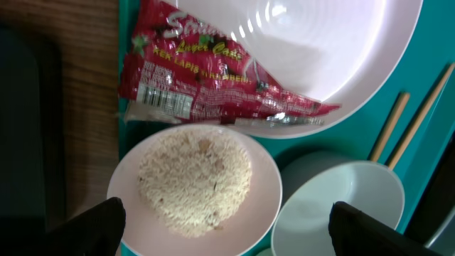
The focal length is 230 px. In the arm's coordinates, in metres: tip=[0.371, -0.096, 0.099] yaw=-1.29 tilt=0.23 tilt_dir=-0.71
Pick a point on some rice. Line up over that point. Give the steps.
Rice: pixel (195, 177)
Going straight down, the gripper lands at: (204, 132)
Offset right in the image ~ -0.008 m
Offset up in the image ~ -0.036 m
Image right, in the arm's axes = (cos(yaw), sin(yaw)) = (cos(-1.29), sin(-1.29)) = (0.277, -0.961)
Image up, in the arm's axes = (-sin(yaw), cos(yaw)) = (0.961, 0.277)
Move = offset right * image right + offset up * image up = -0.008 * (0.277, -0.961) + (-0.036) * (0.961, 0.277) = (-0.037, -0.002) m
Target = tip + move = (0.371, -0.096) + (-0.037, -0.002) = (0.334, -0.098) m
Length of the move = sqrt((-0.037)**2 + (-0.002)**2) = 0.037 m
Lined up to begin with (within 0.02 m)? 0.037 >= 0.02, so no
